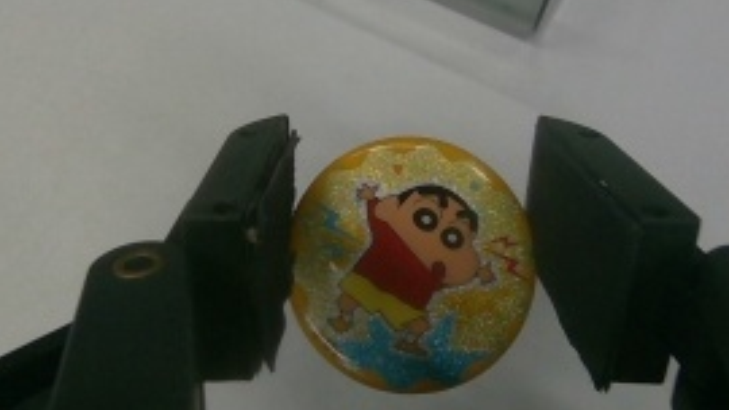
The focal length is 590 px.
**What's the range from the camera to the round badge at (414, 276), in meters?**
0.085 m.

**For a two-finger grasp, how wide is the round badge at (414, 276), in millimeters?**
35 mm.

